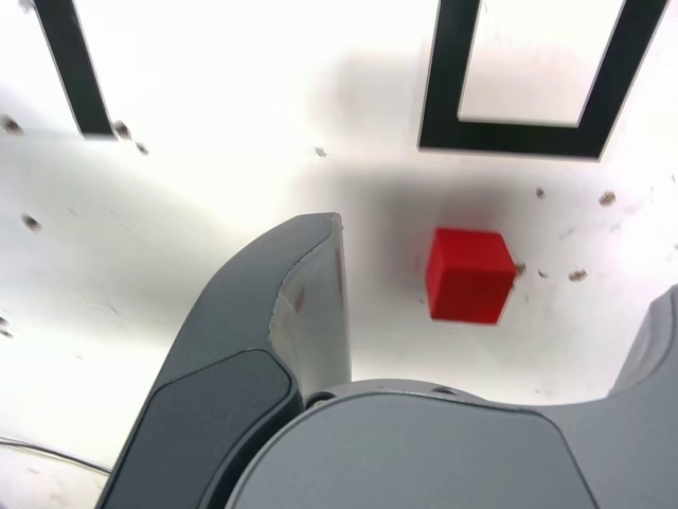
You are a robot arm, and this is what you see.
So how far is point x=149, y=77 from point x=563, y=161?
[A] 0.10m [B] 0.49m [C] 0.22m [D] 0.05m
C
Quick one: depth of point x=90, y=167?
[A] 0.24m [B] 0.36m [C] 0.55m
A
Along the viewing direction, how far away is point x=68, y=123?
[A] 0.11m [B] 0.23m [C] 0.03m [D] 0.05m
B
